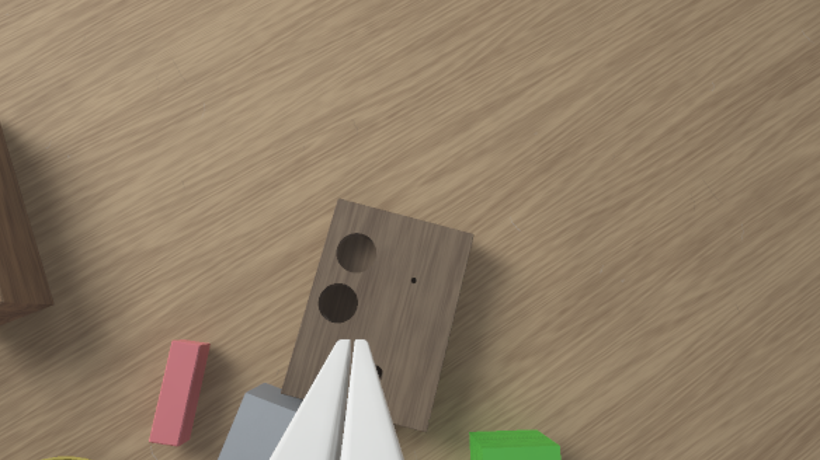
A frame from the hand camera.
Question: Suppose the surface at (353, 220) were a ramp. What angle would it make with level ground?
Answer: 0°

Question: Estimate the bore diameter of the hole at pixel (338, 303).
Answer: 1 inch

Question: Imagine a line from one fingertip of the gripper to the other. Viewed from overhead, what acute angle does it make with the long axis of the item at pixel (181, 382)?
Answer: 82°

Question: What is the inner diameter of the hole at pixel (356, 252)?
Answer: 1 inch

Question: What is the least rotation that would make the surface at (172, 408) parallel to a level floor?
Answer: 0°

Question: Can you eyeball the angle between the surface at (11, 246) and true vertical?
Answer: 0°

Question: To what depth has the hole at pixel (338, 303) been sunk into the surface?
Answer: 1 inch

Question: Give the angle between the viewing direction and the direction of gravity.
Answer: 11°

